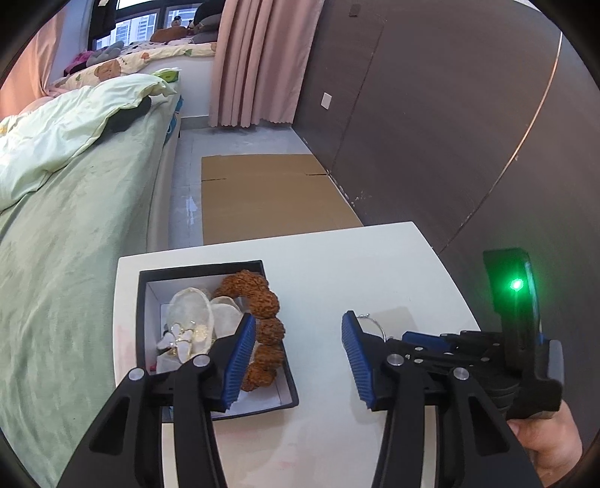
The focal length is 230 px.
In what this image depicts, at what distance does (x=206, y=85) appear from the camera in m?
1.117

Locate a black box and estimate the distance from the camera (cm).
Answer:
(144, 319), 14.4 cm

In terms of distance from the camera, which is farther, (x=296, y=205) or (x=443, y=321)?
(x=296, y=205)

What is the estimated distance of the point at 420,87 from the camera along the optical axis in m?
0.568

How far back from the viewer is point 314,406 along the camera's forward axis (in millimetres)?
176

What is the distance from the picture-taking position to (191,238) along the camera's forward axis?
80.1 cm

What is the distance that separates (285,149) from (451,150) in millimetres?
1053

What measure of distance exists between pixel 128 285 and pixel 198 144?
135.2 centimetres

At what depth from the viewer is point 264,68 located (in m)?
1.067

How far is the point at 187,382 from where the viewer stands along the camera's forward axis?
6.1 centimetres

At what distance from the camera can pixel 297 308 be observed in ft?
0.771

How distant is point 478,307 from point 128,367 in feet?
2.669

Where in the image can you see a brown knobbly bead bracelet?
(268, 300)

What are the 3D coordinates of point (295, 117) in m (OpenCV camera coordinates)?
(-0.037, -1.047, 1.507)

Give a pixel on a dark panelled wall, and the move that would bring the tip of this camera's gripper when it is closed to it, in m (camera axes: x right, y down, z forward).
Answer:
(431, 113), offset (0.444, -0.520, 0.440)

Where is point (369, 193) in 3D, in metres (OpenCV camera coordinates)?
(0.308, -0.282, 0.972)

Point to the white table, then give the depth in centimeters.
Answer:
[356, 270], 28.1 centimeters

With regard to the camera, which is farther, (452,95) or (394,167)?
(394,167)

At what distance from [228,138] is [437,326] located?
5.017 ft

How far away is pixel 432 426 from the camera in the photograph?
0.168 metres
